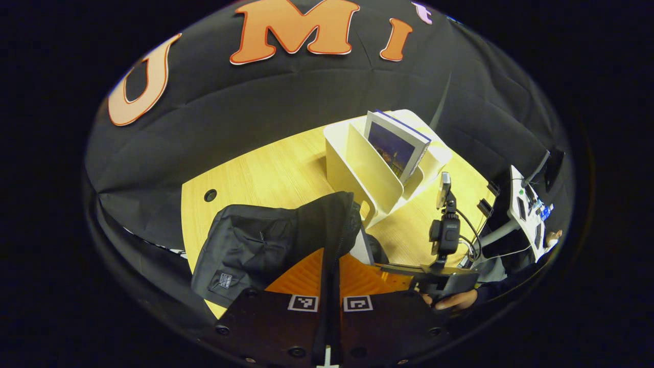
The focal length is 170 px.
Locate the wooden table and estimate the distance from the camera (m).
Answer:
(256, 173), 0.525 m

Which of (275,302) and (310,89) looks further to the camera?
(310,89)

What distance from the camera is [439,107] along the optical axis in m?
0.83

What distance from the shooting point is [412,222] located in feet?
1.41

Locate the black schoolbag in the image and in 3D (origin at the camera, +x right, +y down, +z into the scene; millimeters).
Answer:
(256, 240), at (-144, 126, 296)

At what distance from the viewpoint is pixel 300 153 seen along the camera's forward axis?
58.3cm

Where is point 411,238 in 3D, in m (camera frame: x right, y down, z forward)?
(0.241, 0.166, 0.398)

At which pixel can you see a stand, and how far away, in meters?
(392,179), 0.358 meters

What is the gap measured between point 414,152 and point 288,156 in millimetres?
423

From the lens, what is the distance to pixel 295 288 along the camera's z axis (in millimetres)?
81

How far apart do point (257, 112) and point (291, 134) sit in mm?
198

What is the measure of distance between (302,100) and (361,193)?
0.41 meters

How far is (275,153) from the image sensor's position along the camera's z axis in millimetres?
582

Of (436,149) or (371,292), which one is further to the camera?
(436,149)

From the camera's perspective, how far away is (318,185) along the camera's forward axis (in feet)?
1.65

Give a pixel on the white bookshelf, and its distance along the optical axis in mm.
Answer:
[373, 173], 421 mm

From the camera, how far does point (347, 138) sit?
1.436 feet

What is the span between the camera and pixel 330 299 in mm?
74

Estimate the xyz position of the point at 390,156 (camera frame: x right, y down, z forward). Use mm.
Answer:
(156, -85, 371)

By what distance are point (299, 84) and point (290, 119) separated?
160mm
